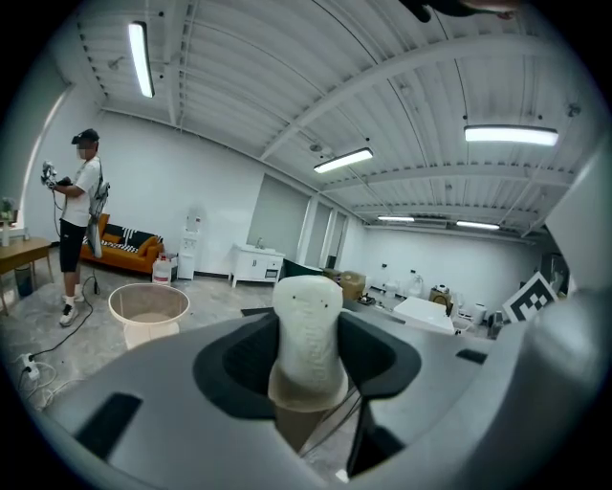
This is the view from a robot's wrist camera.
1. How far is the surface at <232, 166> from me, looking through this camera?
2.50 m
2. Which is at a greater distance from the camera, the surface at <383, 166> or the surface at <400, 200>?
the surface at <400, 200>
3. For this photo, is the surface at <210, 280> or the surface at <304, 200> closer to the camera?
the surface at <210, 280>
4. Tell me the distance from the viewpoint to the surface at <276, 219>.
3.38 m
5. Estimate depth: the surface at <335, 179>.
3.31 m
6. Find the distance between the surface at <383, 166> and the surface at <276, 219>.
2.56 m
